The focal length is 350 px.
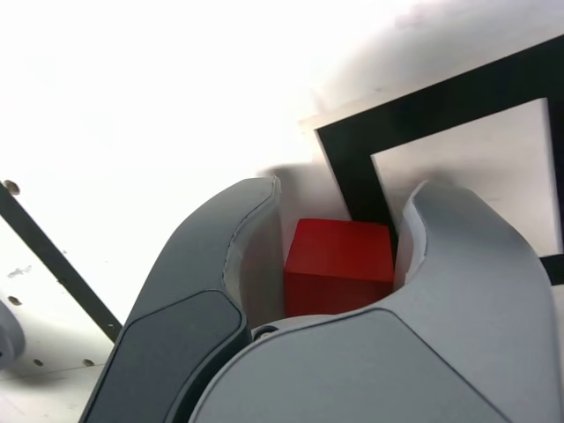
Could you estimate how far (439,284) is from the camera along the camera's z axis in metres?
0.066

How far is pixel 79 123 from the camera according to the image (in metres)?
0.161

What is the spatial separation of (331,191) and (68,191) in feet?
0.456

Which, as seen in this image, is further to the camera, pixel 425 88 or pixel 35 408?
pixel 35 408

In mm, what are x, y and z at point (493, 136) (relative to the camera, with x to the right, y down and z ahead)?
(81, -29, 129)

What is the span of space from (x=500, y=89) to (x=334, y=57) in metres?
0.060

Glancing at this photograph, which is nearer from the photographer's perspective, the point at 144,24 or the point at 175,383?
the point at 175,383

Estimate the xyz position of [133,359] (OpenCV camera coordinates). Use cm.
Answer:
(-2.8, 2.8, 6.4)

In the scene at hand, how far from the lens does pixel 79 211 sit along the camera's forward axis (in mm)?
188

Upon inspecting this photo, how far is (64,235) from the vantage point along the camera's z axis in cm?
19.9

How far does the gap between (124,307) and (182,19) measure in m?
0.174

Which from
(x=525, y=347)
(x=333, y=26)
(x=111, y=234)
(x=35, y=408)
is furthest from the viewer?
(x=35, y=408)

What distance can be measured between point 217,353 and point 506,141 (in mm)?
129

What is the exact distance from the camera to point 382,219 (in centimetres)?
15.5

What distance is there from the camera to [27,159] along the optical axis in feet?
0.579

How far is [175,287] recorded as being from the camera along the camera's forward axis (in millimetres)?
78

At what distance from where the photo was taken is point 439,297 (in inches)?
2.51

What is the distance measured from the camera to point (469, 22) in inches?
4.46

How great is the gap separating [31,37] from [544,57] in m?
0.198

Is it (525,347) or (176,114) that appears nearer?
(525,347)

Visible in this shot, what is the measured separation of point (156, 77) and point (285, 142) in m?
0.060

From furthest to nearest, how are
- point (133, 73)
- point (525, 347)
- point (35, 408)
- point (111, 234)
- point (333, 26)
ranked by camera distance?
1. point (35, 408)
2. point (111, 234)
3. point (133, 73)
4. point (333, 26)
5. point (525, 347)

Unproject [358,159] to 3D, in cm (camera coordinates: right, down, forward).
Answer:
(3.3, -2.2, 14.3)
